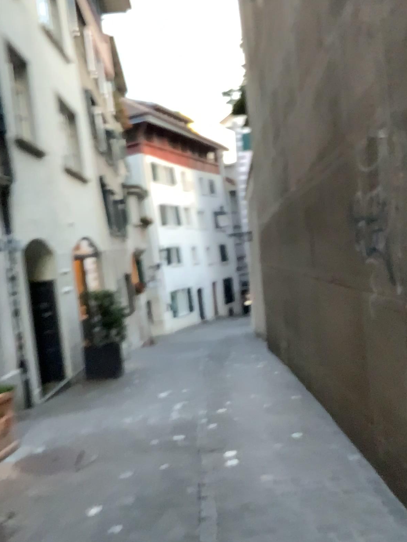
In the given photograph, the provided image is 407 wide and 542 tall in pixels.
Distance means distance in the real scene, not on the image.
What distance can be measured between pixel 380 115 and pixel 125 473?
301cm

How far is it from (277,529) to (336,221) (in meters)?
2.07

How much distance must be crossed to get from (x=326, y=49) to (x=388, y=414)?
7.93 ft

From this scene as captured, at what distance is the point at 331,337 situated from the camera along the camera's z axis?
442 centimetres

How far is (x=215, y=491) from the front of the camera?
3594 millimetres

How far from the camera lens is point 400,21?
238cm

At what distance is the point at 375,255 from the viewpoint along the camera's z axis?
303 centimetres

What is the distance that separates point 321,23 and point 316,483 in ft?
10.3

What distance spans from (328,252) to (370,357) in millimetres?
1159

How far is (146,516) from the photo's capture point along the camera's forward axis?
330 cm

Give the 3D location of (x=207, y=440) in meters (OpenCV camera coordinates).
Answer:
(0.04, 1.45, 4.72)

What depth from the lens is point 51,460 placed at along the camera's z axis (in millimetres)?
4559

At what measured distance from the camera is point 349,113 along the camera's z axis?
3.32m

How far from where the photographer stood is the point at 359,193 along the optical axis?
10.7ft

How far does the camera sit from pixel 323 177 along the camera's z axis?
422 centimetres

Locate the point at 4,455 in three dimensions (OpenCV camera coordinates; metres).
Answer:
(-1.75, 1.63, 4.82)

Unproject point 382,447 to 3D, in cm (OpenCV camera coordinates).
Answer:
(104, 103, 324)
